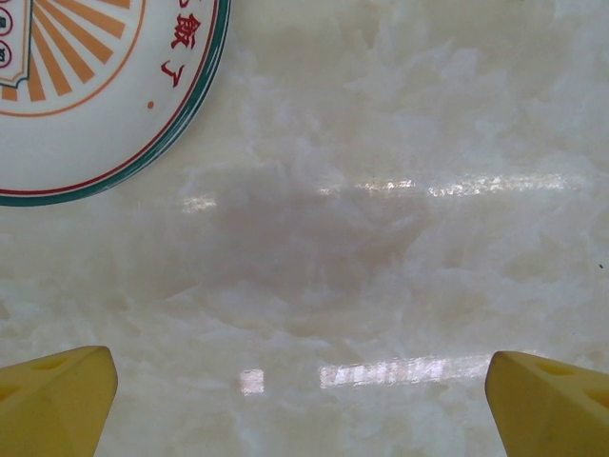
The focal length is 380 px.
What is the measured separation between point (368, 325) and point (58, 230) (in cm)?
18.3

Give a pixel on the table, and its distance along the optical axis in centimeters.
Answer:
(400,248), 21.0 centimeters

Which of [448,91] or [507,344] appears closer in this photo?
[448,91]

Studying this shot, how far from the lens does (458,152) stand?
0.652 ft

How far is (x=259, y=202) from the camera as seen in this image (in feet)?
0.667

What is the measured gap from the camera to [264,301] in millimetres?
215

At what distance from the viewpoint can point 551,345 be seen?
223 mm

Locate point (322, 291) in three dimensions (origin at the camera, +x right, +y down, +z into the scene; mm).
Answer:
(14, 34, 215)

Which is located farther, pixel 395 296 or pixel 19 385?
pixel 395 296

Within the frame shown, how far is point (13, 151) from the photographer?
0.597ft

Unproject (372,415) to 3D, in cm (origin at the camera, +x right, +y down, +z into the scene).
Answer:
(4.6, 11.5, 23.2)

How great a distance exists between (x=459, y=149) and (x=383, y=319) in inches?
4.08

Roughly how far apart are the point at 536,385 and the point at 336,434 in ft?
0.615

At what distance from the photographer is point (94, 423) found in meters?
0.087

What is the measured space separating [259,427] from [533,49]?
0.864ft

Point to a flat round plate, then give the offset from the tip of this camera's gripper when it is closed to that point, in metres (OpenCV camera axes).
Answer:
(87,95), offset (-0.104, -0.101, 0.087)

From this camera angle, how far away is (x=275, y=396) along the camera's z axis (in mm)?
229

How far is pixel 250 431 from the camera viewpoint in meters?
0.234
